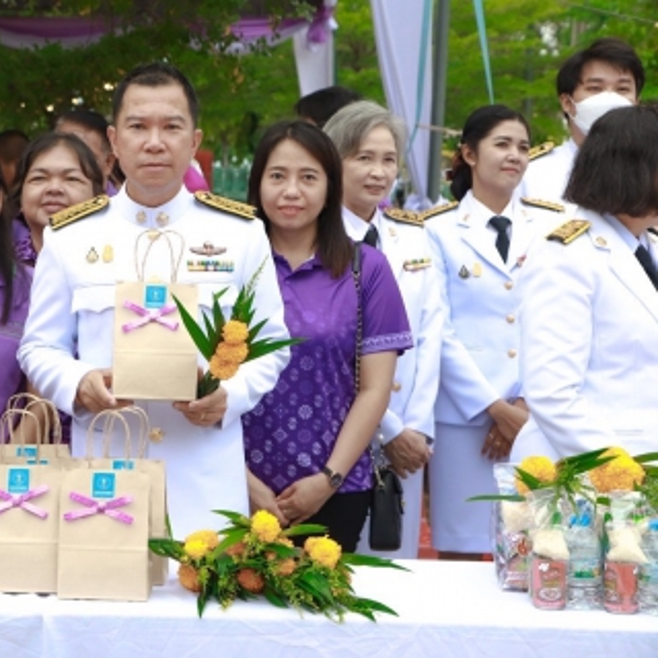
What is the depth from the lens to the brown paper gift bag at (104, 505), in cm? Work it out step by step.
Opposite edges: (105, 411), (105, 598)
Actual size parallel to the image plane ≈ 37.2 cm
Apparent size = 598 − 411 = 187 px
Focal length ≈ 1350 px
Distance = focal length × actual size ÷ apparent size = 1350 × 37.2 ÷ 187 = 268.6 cm
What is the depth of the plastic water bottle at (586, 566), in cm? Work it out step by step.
Opposite edges: (583, 511), (585, 609)
Actual size parallel to the image plane ≈ 19.6 cm
Apparent size = √((585 − 583)² + (609 − 511)²) = 98 px
Distance = focal length × actual size ÷ apparent size = 1350 × 19.6 ÷ 98 = 270.0 cm
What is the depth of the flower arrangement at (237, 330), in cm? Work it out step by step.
Opposite edges: (196, 391), (300, 340)
Actual size parallel to the image plane ≈ 25.1 cm
Apparent size = √((300 − 196)² + (391 − 340)²) = 116 px
Distance = focal length × actual size ÷ apparent size = 1350 × 25.1 ÷ 116 = 292.1 cm
